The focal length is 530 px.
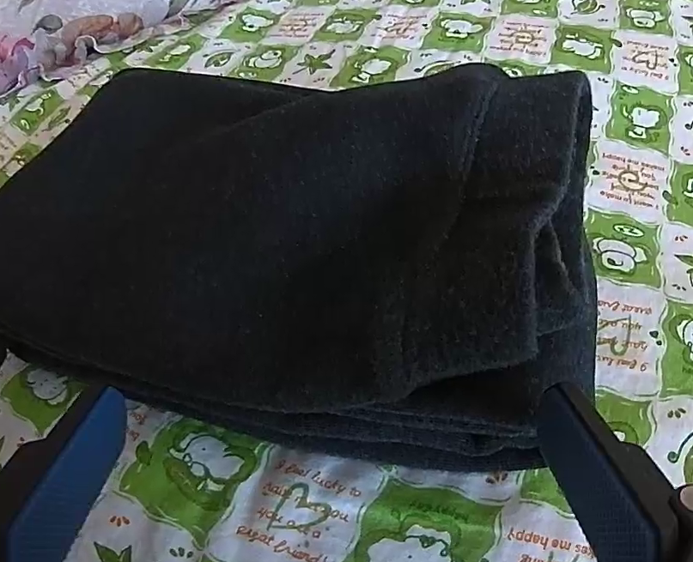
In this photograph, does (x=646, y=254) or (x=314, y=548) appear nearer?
(x=314, y=548)

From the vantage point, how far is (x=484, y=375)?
0.133 meters

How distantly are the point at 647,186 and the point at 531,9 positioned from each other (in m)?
0.157

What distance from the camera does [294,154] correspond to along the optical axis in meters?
0.165

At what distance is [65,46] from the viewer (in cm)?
37.3

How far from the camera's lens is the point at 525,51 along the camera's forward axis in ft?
0.933

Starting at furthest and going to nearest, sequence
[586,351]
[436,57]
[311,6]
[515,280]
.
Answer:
[311,6]
[436,57]
[586,351]
[515,280]

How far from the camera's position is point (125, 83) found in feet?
0.771

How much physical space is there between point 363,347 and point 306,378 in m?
0.018

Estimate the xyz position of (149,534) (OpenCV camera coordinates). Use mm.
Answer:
(-63, 85, 151)

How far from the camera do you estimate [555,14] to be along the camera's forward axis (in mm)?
298

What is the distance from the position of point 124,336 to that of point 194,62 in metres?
0.268

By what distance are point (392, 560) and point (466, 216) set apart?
103 millimetres

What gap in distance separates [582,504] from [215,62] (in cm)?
35.2

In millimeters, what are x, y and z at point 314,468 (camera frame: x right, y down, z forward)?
(-10, 62, 167)

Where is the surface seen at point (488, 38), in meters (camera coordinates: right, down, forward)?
(0.090, -0.150, 0.297)

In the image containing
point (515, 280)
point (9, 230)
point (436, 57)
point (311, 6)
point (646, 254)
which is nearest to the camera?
point (515, 280)

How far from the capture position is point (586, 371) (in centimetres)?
13.7

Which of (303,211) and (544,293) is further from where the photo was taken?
(303,211)

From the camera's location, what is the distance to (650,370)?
0.553ft

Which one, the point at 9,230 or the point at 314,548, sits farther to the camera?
the point at 9,230

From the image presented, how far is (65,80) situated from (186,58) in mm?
107

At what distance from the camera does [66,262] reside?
17.0cm
